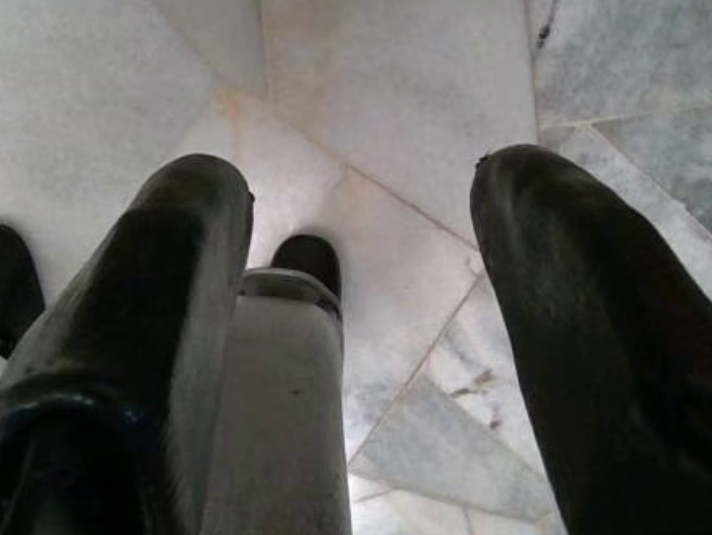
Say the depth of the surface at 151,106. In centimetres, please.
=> 62
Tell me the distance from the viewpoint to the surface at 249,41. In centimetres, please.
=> 61
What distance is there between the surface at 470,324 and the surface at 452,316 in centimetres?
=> 2
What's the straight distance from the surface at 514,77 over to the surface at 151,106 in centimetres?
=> 35
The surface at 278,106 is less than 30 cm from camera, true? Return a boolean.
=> False
